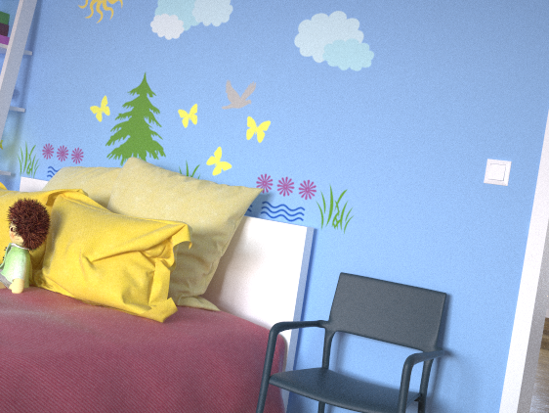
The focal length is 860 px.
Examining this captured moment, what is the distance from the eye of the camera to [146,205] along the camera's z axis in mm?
3156

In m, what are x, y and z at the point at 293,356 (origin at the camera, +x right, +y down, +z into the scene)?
(0.07, 0.55, 3.17)

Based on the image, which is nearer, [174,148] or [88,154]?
[174,148]

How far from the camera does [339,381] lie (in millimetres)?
2849

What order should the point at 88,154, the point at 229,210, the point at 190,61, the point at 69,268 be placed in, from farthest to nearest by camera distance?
the point at 88,154
the point at 190,61
the point at 229,210
the point at 69,268

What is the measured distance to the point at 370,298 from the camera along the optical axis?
2985 mm

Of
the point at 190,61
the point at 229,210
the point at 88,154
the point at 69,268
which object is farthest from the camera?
the point at 88,154

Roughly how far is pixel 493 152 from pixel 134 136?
157cm

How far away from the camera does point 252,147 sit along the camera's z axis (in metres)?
3.37

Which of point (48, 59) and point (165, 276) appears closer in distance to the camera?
point (165, 276)

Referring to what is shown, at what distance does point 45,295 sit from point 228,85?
3.76 feet

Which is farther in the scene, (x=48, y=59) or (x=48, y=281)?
(x=48, y=59)

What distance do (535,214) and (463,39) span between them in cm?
64

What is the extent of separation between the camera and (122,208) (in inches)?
126

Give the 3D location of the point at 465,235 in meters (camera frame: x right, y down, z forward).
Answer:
(0.63, 0.10, 2.89)

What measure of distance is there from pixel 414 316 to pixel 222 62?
1295 millimetres

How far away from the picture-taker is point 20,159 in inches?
161

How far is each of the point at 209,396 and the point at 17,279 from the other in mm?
744

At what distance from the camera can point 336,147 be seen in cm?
317

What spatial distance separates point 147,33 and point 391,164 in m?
1.30

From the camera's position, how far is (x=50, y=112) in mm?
3992

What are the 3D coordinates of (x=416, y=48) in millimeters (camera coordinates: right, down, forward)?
(490, -545, 3019)

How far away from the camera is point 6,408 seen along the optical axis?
2.01 metres
